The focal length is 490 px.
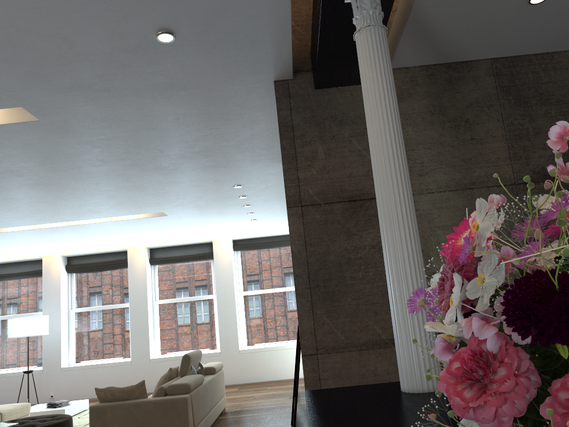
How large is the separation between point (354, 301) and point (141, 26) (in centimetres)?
216

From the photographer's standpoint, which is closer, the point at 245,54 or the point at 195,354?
the point at 245,54

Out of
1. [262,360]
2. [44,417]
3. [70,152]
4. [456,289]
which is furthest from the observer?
[262,360]

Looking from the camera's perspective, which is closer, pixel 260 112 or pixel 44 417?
pixel 260 112

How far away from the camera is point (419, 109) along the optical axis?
3.58 meters

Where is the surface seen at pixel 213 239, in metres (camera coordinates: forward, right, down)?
(10.57, -1.52, 0.57)

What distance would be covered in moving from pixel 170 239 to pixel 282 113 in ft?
22.5

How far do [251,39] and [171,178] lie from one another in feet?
9.96

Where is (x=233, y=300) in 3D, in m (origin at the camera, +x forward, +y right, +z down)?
(10.31, -1.08, 1.82)

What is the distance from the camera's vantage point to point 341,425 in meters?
1.59

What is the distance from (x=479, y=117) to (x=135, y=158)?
328 centimetres

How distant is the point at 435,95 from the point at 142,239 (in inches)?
290

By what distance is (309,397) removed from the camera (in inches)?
84.9

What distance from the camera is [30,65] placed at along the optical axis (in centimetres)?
312

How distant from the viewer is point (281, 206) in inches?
312

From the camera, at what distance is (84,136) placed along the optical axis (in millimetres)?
4332

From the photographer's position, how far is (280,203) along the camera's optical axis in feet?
25.3

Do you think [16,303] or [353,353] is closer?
[353,353]

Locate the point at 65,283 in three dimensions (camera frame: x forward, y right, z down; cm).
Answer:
(1068, -475, 152)

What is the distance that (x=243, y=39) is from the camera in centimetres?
307

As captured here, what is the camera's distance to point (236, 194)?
22.7 feet

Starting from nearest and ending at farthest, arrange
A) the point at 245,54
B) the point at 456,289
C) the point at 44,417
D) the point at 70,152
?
the point at 456,289, the point at 245,54, the point at 70,152, the point at 44,417

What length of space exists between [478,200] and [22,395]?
11.6 metres
